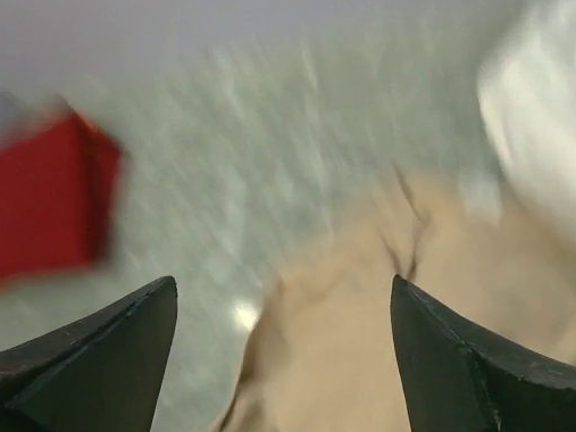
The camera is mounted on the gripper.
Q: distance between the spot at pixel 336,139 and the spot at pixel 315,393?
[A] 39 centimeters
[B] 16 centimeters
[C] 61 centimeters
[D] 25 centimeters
D
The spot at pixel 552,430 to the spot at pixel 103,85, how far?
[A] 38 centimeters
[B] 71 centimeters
B
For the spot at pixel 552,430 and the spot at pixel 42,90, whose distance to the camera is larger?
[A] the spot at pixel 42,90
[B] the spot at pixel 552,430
A
